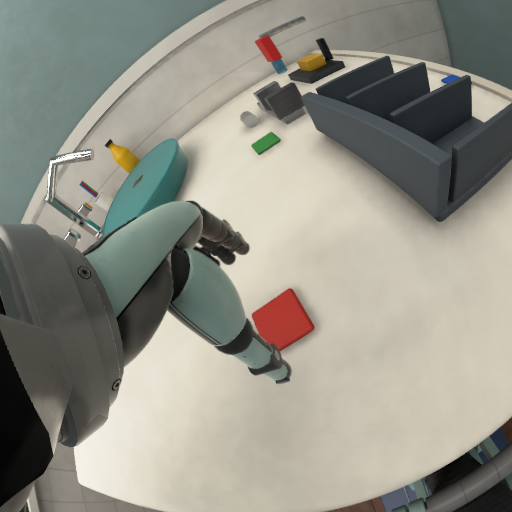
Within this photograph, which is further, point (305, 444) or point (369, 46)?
point (369, 46)

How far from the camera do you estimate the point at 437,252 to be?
0.179m

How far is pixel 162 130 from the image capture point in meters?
0.815

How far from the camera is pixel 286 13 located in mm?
561

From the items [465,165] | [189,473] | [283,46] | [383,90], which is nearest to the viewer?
[465,165]

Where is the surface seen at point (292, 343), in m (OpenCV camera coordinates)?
(0.035, 0.085, 0.214)

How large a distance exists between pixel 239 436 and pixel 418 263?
0.247 metres

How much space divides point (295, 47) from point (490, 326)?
3.537 ft

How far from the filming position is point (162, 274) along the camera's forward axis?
2.93 inches

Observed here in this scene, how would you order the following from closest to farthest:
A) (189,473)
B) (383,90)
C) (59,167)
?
(189,473) → (383,90) → (59,167)

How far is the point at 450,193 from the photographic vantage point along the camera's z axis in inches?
6.63

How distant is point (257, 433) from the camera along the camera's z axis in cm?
18.3

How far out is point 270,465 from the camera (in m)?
0.158

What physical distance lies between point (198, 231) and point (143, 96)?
3.044ft

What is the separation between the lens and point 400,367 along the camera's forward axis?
0.153 m

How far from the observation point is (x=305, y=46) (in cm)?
68.4

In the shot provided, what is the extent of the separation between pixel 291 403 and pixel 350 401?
5.5cm

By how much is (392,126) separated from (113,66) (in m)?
0.963

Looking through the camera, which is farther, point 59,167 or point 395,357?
point 59,167

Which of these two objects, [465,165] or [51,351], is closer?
[51,351]

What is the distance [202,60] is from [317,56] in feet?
1.474

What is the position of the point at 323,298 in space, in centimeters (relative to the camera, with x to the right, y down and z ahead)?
(6.8, 4.3, 22.5)

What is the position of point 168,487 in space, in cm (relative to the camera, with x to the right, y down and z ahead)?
(-11.3, 29.9, 18.0)
